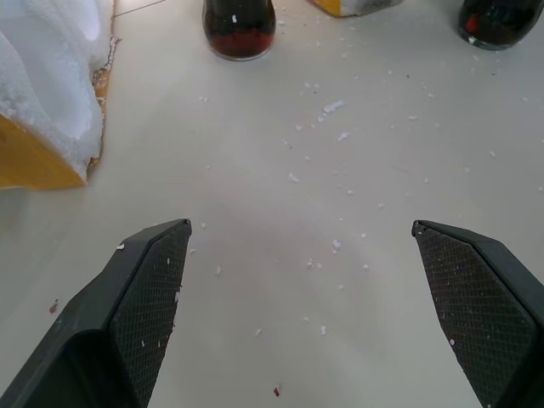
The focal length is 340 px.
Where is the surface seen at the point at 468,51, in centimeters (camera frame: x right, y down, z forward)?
(15.9, -12.4, 26.6)

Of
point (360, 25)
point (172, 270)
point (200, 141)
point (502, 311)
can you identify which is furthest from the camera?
point (360, 25)

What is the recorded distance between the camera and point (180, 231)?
0.094 metres

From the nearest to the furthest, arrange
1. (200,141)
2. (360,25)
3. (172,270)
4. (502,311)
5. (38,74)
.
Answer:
1. (502,311)
2. (172,270)
3. (38,74)
4. (200,141)
5. (360,25)

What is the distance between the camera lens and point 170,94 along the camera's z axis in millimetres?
243

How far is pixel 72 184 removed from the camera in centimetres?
20.4

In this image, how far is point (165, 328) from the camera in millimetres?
79

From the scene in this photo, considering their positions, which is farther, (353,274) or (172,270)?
(353,274)

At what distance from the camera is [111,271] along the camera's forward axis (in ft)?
0.225

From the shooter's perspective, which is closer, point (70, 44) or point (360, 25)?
point (70, 44)

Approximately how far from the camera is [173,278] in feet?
0.285

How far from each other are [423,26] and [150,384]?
1.052ft

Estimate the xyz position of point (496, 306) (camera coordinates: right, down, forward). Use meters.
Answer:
(0.045, 0.020, 0.066)

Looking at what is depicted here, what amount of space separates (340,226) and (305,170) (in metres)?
0.042

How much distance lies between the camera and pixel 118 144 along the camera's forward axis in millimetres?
222

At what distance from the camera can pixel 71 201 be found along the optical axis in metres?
0.200

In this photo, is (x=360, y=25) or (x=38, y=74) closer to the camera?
(x=38, y=74)

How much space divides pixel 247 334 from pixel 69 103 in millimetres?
169

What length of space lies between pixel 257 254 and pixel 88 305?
4.92 inches

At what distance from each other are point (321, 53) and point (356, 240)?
0.159 meters

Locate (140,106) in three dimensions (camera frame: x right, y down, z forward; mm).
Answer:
(-92, -70, 238)

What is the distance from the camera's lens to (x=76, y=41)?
21.2 centimetres

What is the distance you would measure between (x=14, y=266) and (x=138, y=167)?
0.281ft
